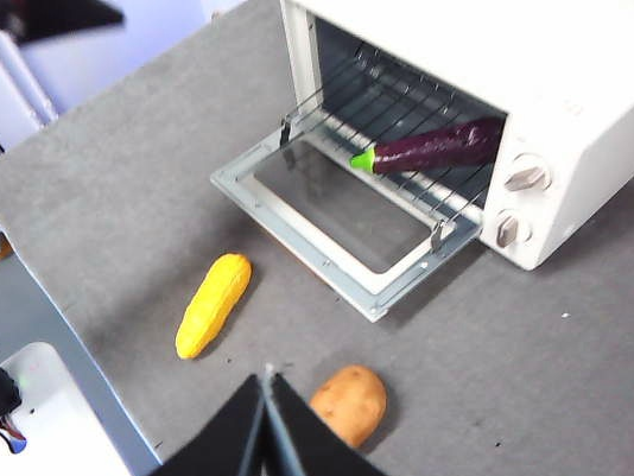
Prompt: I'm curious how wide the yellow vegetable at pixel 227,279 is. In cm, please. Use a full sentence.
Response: From the image, the width of the yellow vegetable at pixel 227,279 is estimated at 4.3 centimetres.

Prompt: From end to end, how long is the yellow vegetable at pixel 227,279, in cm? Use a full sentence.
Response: Measured end to end, the yellow vegetable at pixel 227,279 is approximately 13.2 centimetres.

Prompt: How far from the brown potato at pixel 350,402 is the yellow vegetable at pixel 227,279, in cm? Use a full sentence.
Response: Going straight from the yellow vegetable at pixel 227,279 to the brown potato at pixel 350,402 covers 19.9 centimetres.

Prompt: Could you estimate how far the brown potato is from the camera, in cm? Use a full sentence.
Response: The brown potato has a depth from the camera of 48.4 centimetres.

